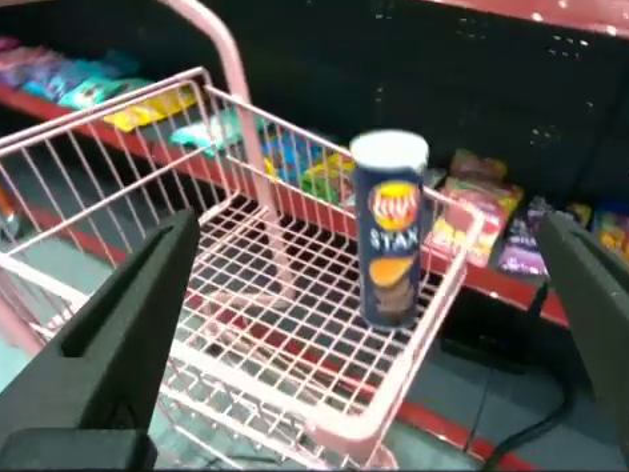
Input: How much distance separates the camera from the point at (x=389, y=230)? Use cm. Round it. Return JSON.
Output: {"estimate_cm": 40}
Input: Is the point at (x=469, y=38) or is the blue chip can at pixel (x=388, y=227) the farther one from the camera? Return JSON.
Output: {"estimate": "point at (x=469, y=38)"}
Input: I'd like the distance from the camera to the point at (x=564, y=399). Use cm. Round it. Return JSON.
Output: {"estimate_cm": 95}
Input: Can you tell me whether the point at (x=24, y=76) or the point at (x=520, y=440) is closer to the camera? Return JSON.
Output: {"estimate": "point at (x=520, y=440)"}
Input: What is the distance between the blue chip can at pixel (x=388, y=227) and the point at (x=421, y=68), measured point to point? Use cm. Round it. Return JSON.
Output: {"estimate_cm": 59}
